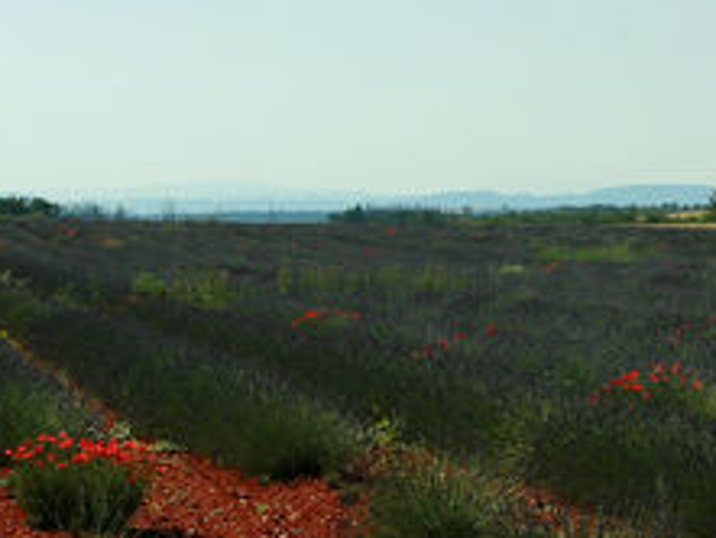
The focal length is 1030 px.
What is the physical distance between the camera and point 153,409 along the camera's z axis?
29.3ft

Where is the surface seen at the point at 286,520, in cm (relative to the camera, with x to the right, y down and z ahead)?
(-43, 155, 625)

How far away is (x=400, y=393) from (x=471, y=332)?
5181mm

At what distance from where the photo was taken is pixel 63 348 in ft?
42.7

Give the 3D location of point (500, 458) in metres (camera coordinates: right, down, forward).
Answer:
(1.00, 1.32, 6.99)

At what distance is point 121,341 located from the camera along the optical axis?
11957 mm

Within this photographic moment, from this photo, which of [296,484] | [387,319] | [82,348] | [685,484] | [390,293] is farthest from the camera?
[390,293]

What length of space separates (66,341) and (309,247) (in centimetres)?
3000

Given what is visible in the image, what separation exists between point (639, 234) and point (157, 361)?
4309cm

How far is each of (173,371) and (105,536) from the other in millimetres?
4105

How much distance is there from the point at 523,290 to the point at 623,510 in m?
16.0

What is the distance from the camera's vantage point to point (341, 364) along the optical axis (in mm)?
10354

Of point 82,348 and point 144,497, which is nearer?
point 144,497

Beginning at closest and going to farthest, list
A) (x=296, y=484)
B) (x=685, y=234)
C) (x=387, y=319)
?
1. (x=296, y=484)
2. (x=387, y=319)
3. (x=685, y=234)

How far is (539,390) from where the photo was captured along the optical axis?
8.35 metres

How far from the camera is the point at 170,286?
21861 mm

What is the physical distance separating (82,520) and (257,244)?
131ft

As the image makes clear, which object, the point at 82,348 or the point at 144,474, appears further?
the point at 82,348

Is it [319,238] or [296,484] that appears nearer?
[296,484]

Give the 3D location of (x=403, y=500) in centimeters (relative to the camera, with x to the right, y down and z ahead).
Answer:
(25, 126, 548)

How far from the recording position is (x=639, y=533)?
15.1 ft

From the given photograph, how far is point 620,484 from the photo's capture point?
6.06m

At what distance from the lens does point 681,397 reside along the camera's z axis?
26.3 ft
